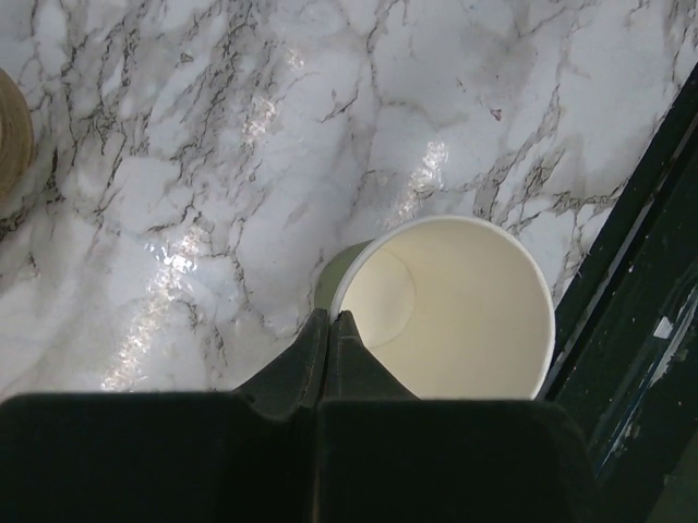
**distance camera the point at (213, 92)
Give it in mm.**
230

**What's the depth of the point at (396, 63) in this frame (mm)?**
250

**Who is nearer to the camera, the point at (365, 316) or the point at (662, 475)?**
point at (365, 316)

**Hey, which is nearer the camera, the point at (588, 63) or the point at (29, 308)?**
point at (29, 308)

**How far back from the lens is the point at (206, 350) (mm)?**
243

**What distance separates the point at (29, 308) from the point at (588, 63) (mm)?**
363

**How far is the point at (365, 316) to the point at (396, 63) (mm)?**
149

